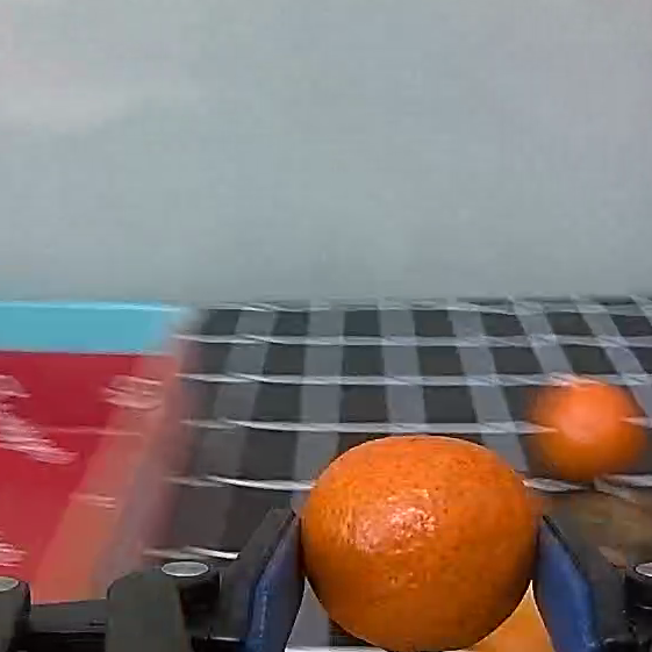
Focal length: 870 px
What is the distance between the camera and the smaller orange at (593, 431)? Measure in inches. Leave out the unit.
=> 13.0
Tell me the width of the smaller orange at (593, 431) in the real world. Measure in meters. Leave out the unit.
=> 0.045
